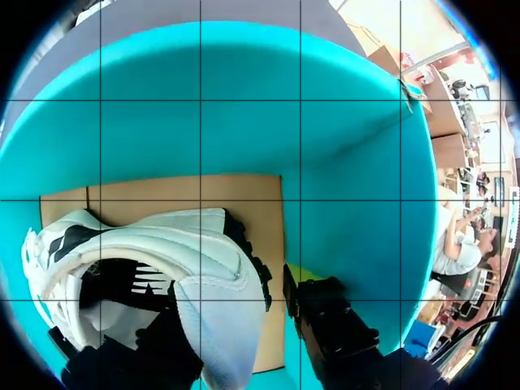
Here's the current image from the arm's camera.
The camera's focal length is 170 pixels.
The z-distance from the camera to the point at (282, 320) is 6.5 inches.
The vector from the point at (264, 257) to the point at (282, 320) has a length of 3.6 inches.
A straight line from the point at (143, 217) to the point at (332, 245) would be 6.2 inches long.
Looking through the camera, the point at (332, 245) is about 3.6 inches away.
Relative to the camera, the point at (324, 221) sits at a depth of 3.9 inches.
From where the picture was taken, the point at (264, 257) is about 6.3 inches away.
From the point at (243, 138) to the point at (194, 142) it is 0.9 inches.
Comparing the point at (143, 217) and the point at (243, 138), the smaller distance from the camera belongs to the point at (243, 138).
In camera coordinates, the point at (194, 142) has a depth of 2.9 inches.
